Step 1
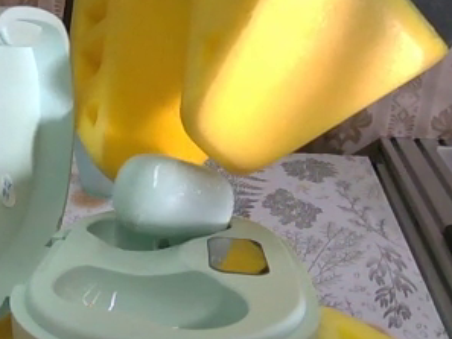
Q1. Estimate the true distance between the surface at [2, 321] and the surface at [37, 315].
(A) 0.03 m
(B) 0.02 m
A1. B

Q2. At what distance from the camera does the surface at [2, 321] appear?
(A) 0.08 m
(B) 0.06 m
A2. A

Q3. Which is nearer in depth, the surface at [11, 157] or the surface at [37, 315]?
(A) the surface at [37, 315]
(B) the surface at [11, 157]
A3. A

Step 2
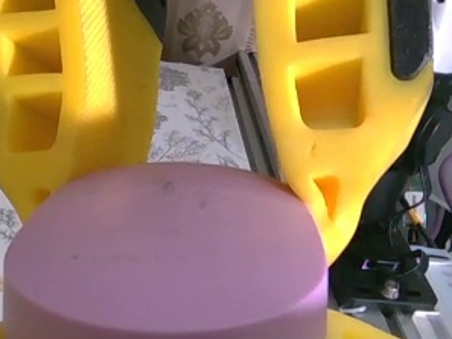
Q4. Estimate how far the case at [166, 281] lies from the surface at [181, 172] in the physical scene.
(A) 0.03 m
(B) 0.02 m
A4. A

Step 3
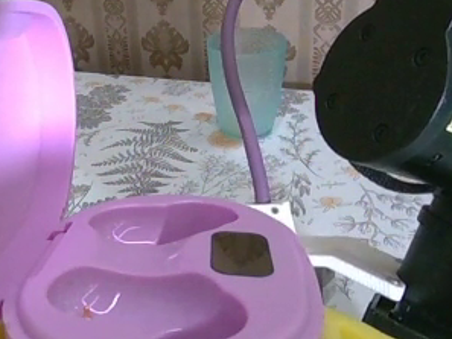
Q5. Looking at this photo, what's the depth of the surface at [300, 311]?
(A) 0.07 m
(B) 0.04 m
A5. A

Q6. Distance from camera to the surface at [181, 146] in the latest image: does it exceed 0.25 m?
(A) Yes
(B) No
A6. A

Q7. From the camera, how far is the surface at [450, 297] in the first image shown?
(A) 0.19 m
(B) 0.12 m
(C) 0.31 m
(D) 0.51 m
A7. D

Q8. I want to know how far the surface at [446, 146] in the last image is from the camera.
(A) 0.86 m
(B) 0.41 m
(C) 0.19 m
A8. C

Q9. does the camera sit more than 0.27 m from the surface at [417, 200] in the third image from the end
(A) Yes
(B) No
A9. A

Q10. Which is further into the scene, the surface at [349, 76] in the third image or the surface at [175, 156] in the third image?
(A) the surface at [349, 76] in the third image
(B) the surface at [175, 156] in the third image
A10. B

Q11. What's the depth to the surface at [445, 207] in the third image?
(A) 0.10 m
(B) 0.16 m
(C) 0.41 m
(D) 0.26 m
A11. D

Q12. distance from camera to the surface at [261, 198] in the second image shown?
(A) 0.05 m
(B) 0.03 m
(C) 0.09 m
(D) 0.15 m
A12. C

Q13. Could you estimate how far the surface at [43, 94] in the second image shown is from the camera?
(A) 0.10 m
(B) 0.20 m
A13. A

